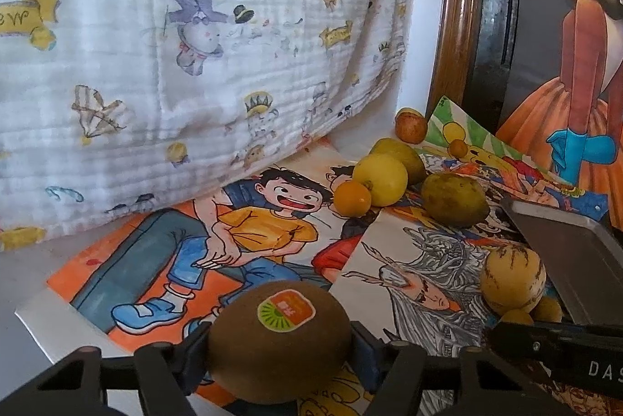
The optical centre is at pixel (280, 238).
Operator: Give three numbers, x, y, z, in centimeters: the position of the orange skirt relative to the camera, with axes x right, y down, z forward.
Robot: (73.1, -37.3, 66.5)
